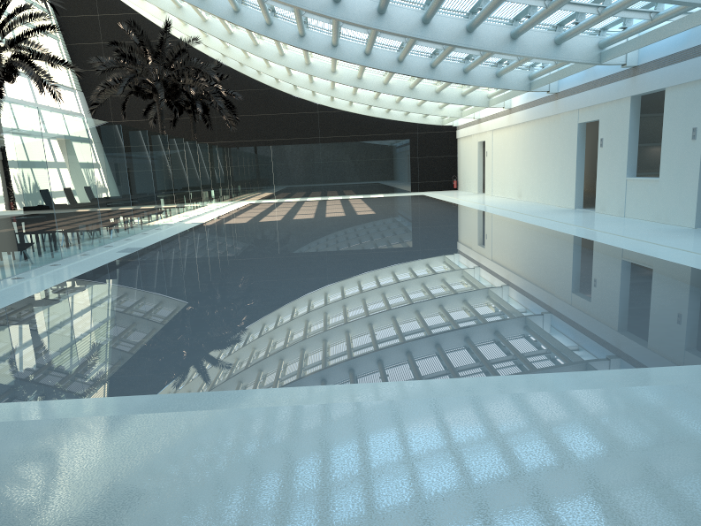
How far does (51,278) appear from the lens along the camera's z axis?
12.1 m

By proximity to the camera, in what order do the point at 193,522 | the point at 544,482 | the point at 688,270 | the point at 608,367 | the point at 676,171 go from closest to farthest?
the point at 193,522 → the point at 544,482 → the point at 608,367 → the point at 688,270 → the point at 676,171

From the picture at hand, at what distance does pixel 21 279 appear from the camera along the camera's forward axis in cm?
1185

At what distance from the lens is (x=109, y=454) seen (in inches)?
155

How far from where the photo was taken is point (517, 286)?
917 cm

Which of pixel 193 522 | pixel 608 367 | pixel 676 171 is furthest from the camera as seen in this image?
pixel 676 171

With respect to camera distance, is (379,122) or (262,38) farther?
(379,122)

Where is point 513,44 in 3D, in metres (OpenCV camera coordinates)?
(3.49, -4.57, 17.65)

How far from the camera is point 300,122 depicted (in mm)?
42204

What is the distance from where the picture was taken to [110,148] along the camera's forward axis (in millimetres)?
18883

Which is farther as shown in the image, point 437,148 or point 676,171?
point 437,148

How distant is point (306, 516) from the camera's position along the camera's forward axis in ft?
10.1

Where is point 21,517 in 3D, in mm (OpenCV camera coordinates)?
(-1423, 1085, 3202)

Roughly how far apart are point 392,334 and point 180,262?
7.66 m

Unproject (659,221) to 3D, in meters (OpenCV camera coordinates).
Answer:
(6.44, -0.84, 16.43)

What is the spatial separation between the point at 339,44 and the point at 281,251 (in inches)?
418

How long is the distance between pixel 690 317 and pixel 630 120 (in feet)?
40.4

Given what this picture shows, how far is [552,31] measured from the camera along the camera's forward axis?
17647 millimetres

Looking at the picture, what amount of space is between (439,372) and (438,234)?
37.3 feet

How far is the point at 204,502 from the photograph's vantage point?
3.26m

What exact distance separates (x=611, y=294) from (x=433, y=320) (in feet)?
7.29

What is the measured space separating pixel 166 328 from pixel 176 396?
2.58 metres
